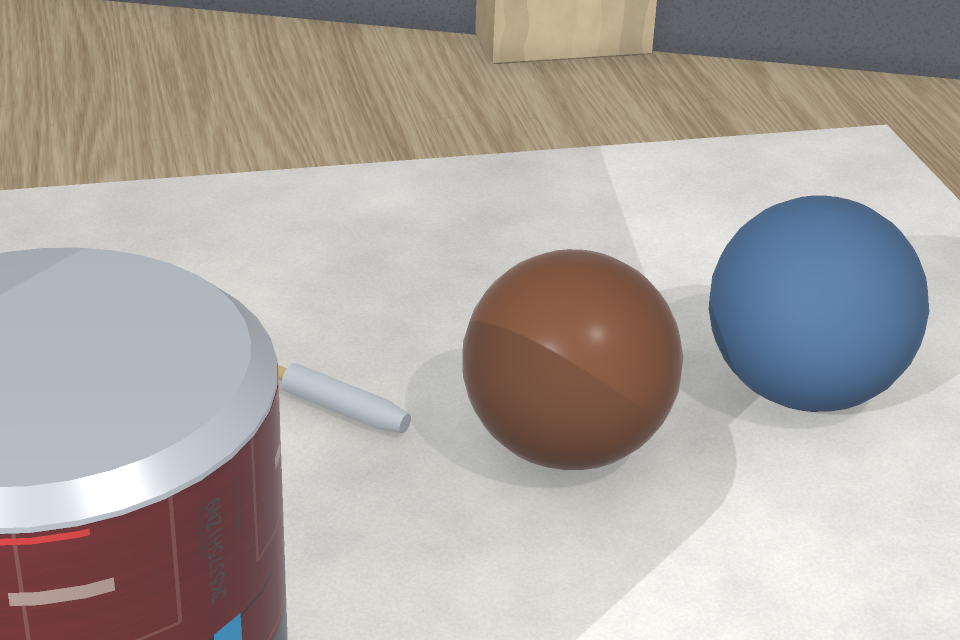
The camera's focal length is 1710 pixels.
Q1. Which of these two is further from the camera: the ball at (x=819, y=303), point (x=484, y=129)? Return JSON.
A1. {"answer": "point (x=484, y=129)"}

Q2. Which of these two is further from the camera: point (x=555, y=315), point (x=294, y=243)? Return JSON.
A2. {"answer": "point (x=294, y=243)"}

Q3. Which of these two is further from the camera: the plug at (x=343, y=398), point (x=257, y=597)? Return JSON.
A3. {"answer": "plug at (x=343, y=398)"}

